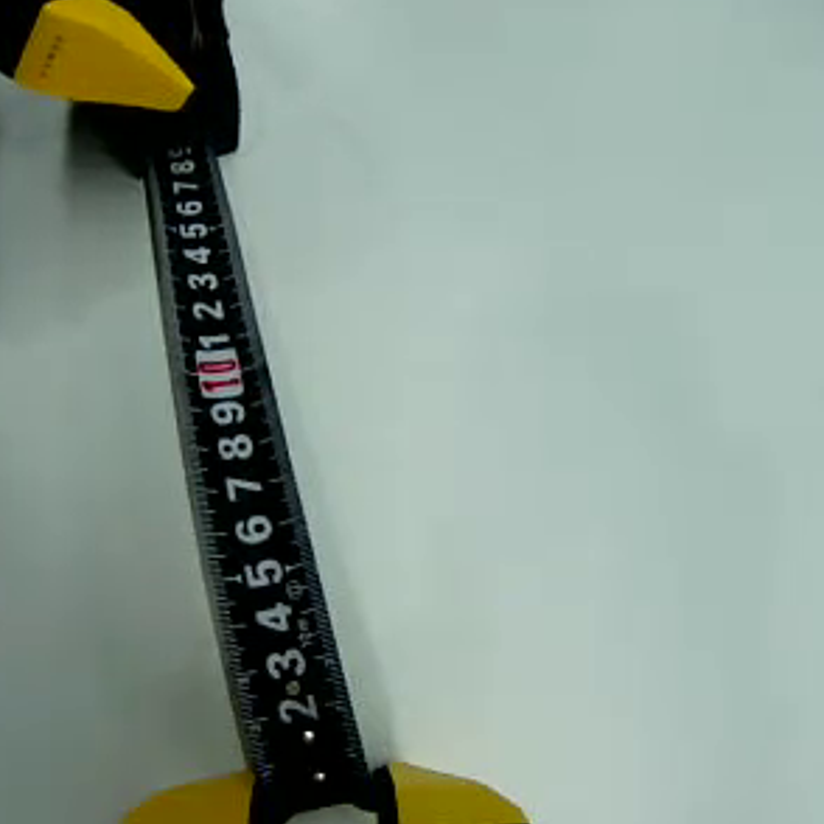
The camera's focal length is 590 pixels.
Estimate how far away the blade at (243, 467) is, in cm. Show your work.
Physical size ≈ 2.0 cm
Endpoints: (191, 481), (283, 458)
Size in the image = √((283 - 191)² + (481 - 458)²) = 95 px
Depth = focal length × physical size / size in the image = 590 × 2.0 / 95 = 12.4 cm
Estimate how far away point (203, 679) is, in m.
0.130
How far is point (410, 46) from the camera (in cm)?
18.7
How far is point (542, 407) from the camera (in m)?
0.144
